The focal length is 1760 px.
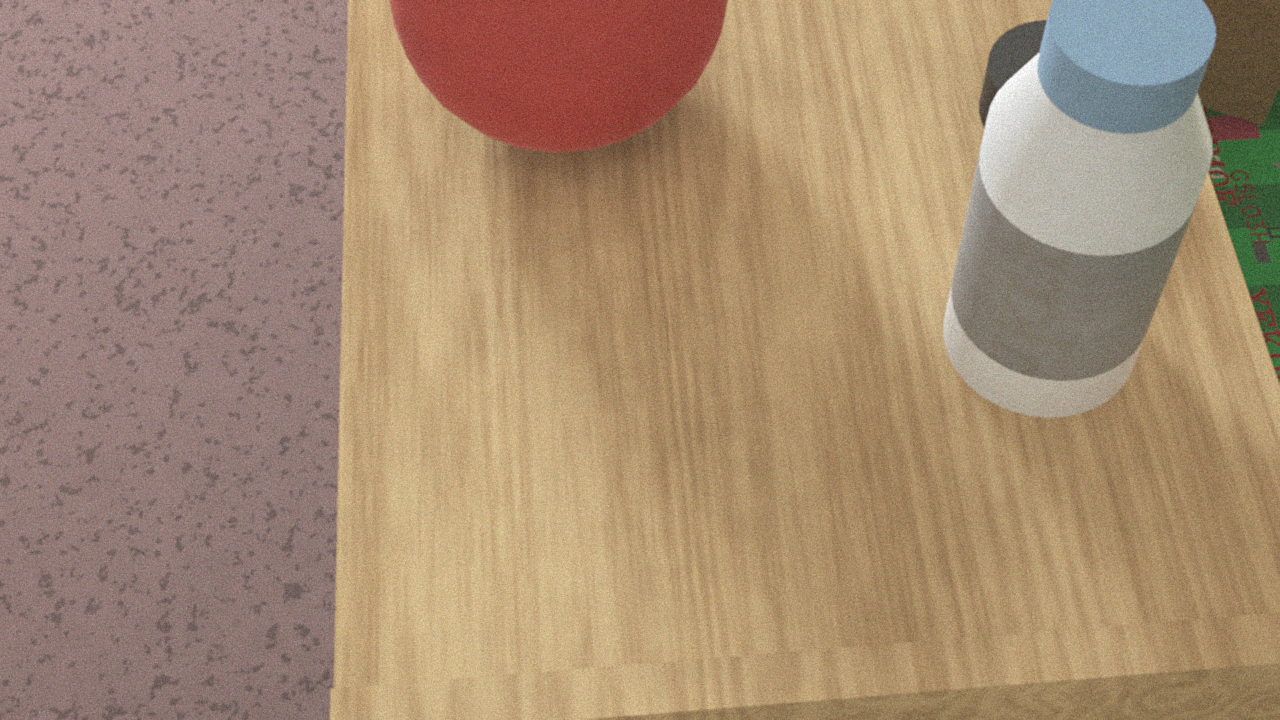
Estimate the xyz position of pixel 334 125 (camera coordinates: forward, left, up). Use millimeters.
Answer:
(1713, 298, 229)

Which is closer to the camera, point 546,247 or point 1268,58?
point 546,247

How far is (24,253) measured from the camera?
1.63 meters

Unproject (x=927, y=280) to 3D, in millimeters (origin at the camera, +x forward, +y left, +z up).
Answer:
(413, -68, 19)

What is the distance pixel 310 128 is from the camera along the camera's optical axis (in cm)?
171.2

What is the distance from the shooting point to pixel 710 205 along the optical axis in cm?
42.7

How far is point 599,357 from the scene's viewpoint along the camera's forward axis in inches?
15.87

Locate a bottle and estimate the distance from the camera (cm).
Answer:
(1081, 204), 33.3 cm

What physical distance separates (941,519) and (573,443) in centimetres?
8.2

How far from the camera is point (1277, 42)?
75.2 cm

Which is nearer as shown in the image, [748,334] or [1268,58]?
[748,334]

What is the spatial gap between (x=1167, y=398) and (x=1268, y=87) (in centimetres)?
43.1

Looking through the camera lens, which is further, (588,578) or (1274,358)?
(1274,358)

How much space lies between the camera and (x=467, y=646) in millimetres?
364

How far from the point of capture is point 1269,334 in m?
0.73

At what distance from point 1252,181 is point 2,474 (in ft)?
3.62

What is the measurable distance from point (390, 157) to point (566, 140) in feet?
0.18

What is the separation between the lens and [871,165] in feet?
1.42
